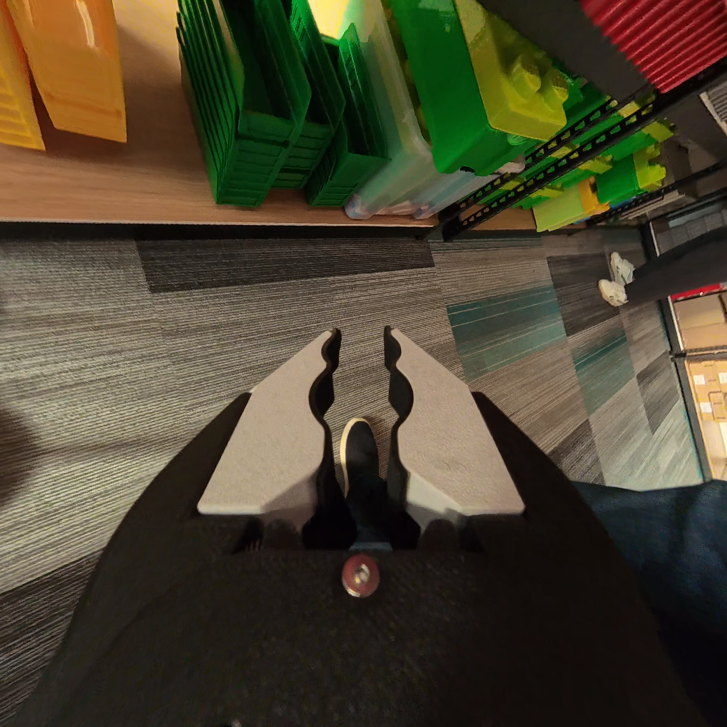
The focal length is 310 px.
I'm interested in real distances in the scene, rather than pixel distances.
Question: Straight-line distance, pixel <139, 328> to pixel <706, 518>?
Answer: 86.0 centimeters

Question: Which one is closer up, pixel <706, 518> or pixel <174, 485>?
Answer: Pixel <174, 485>

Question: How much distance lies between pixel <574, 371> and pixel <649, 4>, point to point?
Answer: 161.7 centimeters

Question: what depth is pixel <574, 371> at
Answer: 167.8 centimeters

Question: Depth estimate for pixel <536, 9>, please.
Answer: 36.8 centimeters

